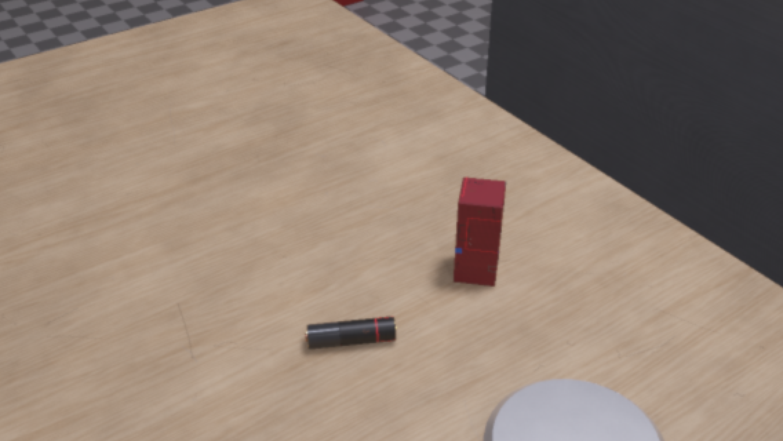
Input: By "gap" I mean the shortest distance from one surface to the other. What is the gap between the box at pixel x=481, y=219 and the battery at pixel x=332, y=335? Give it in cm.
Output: 5.5 cm
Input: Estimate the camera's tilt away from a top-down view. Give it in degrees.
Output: 53 deg
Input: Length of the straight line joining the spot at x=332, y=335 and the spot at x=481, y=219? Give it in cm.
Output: 10.9 cm
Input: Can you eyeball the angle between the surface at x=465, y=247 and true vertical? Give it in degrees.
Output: 0 deg
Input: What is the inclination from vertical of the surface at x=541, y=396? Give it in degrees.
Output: 90 deg
